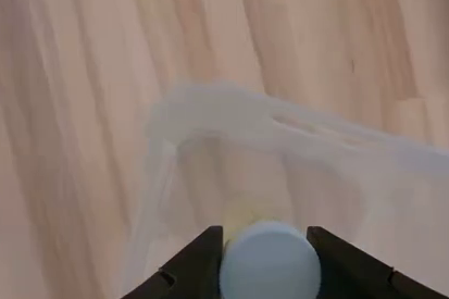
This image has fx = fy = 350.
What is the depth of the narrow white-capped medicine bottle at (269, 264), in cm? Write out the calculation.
Actual size: about 2.5 cm
Opposite edges: (222, 260), (320, 270)
Size in the image = sqrt((320 - 222)^2 + (270 - 260)^2) = 99 px
Depth = focal length * actual size / size in the image = 350 * 2.5 / 99 = 8.8 cm
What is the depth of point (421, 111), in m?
0.223
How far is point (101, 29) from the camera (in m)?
0.191
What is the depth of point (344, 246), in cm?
9.0
